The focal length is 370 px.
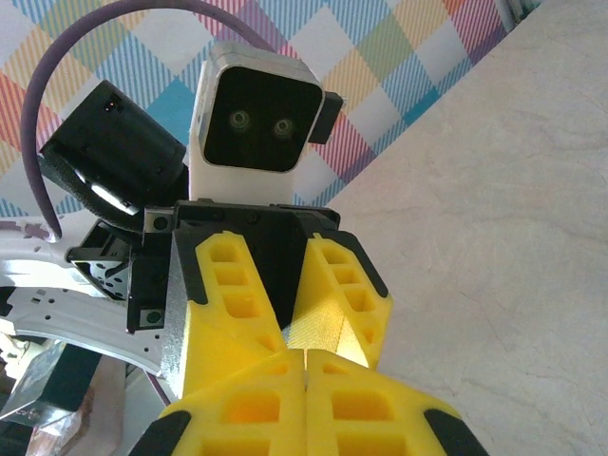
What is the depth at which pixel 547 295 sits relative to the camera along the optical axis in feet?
1.21

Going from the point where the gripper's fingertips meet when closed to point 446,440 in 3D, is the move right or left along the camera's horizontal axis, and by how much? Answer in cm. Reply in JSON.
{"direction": "right", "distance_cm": 2.0}

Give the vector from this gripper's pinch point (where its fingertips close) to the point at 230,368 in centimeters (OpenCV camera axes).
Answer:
(-2.1, 0.4, 1.1)

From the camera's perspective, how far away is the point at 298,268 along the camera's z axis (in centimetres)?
16.3

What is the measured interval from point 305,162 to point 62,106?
16.66 inches

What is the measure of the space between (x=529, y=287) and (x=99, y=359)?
74.3cm

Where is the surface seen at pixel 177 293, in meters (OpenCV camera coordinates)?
(-0.040, 0.021, 0.122)

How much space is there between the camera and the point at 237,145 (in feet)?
0.52

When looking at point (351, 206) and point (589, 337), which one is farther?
point (351, 206)

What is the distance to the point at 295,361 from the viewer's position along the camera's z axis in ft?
0.27

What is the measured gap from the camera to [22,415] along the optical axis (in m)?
0.68

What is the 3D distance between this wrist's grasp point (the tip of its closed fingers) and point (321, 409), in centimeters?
3.0

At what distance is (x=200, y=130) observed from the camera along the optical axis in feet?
0.51

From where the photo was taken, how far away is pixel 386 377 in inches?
2.92

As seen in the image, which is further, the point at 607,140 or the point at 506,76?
the point at 506,76

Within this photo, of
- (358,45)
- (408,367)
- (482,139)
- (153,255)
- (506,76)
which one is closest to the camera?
(153,255)

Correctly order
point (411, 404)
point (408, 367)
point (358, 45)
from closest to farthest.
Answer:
point (411, 404), point (408, 367), point (358, 45)

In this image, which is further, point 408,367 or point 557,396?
point 408,367

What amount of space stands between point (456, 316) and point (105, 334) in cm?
39.4

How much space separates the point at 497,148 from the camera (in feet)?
1.72

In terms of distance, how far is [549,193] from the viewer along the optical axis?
0.43 m

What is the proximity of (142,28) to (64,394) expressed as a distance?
639 mm

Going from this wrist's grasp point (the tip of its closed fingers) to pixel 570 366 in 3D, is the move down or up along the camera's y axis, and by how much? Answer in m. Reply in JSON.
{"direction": "down", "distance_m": 0.084}

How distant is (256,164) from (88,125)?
92 millimetres

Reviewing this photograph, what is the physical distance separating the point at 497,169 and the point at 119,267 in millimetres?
474

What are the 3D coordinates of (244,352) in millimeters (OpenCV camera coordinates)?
(-15, 34, 102)

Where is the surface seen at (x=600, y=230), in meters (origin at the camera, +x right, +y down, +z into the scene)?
(0.303, 0.001, 0.371)
